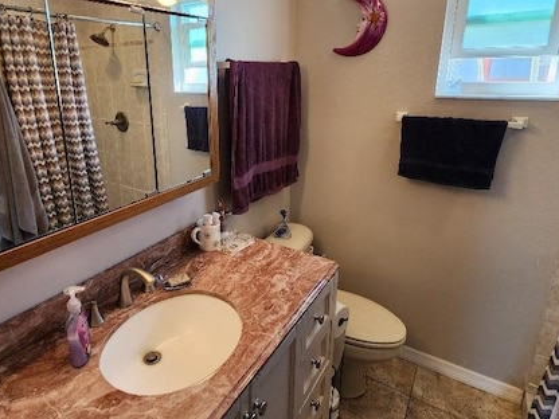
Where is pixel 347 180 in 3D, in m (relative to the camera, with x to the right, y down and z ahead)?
(0.36, -0.17, 2.04)

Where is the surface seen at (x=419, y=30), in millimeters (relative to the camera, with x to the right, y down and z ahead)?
(625, -824, 1638)

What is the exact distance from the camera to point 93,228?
985 mm

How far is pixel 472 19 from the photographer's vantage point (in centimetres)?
160

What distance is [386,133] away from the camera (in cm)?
186

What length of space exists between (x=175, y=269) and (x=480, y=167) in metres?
1.37

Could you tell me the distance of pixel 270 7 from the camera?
5.40ft

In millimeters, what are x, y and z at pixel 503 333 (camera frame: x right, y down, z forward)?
(1054, 582, 1973)

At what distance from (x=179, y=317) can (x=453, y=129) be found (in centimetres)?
140

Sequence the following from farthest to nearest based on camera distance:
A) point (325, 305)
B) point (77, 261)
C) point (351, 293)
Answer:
point (351, 293) → point (325, 305) → point (77, 261)

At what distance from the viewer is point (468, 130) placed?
1.65 m

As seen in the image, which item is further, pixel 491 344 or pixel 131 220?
pixel 491 344

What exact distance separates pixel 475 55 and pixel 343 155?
0.73m

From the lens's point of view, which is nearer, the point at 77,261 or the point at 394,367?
the point at 77,261

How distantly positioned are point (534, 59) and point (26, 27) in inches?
74.2

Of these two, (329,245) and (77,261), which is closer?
(77,261)

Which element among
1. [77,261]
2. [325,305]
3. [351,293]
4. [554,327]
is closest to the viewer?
[77,261]

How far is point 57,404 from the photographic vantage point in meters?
0.78

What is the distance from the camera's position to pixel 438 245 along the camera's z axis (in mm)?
1948

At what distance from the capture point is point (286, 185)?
6.51ft

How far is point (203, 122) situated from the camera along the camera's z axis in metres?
1.37

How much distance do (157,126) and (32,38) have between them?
485mm

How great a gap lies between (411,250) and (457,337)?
51 cm
